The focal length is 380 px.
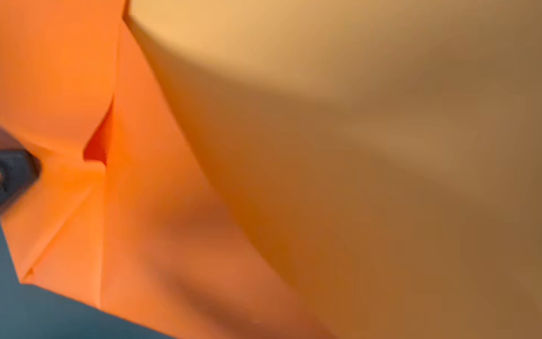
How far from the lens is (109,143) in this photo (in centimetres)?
13.8

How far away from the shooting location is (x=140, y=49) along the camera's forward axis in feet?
0.396

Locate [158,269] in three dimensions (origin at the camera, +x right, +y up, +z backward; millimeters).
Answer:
(-40, -34, -129)

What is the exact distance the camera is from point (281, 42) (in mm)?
101

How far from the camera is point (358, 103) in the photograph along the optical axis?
9.7 centimetres

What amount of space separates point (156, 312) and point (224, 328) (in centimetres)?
3.1

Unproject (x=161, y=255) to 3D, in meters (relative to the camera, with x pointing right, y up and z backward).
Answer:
(-0.039, -0.029, -0.128)

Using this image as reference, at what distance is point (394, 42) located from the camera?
3.55 inches

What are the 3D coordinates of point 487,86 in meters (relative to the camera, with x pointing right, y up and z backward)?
(0.041, 0.015, -0.087)

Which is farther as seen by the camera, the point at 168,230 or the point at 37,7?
the point at 37,7

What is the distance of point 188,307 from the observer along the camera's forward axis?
0.410ft

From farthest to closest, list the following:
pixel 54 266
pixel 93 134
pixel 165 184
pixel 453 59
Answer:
pixel 54 266 > pixel 93 134 > pixel 165 184 > pixel 453 59

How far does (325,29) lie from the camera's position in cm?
9.5

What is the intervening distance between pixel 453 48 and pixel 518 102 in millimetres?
15

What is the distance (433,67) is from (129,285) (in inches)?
4.68

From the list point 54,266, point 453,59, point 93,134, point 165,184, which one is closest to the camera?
point 453,59

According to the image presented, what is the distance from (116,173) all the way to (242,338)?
0.071m

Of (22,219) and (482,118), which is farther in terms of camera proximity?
(22,219)

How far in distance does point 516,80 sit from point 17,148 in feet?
0.633

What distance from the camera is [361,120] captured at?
0.099 m

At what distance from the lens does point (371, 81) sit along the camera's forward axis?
3.72 inches

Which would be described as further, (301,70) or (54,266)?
(54,266)

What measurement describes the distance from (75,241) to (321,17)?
0.464 feet
